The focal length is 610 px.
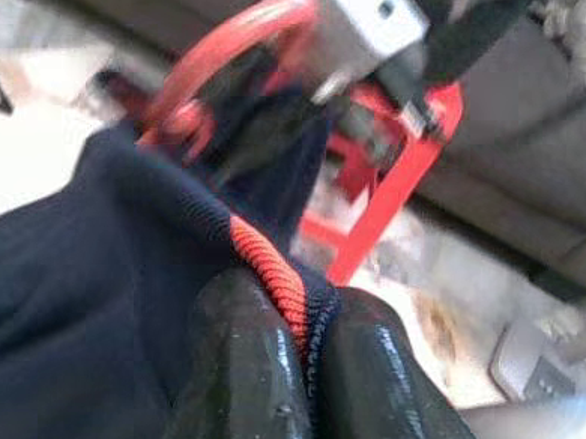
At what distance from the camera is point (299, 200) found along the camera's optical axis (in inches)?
10.94

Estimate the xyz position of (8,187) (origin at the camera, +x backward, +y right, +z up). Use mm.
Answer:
(-947, -459, 52)

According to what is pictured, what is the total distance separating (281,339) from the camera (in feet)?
0.237

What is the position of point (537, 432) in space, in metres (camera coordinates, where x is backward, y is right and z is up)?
(-0.343, 0.133, -0.117)

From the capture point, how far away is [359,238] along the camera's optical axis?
1.124m

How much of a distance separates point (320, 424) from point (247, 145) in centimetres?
19.4

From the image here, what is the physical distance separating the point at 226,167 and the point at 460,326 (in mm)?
1116

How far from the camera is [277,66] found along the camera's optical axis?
0.239 meters

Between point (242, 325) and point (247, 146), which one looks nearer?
point (242, 325)

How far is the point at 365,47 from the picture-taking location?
8.76 inches

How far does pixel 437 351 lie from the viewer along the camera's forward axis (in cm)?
119.9

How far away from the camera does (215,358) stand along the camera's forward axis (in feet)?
0.222

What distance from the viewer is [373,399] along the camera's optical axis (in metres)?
0.066

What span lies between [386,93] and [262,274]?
166mm

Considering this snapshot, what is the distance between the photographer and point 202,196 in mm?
102

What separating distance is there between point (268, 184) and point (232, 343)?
0.654 ft

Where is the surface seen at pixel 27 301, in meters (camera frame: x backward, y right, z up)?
(-0.139, -0.063, -0.020)

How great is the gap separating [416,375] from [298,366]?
14mm
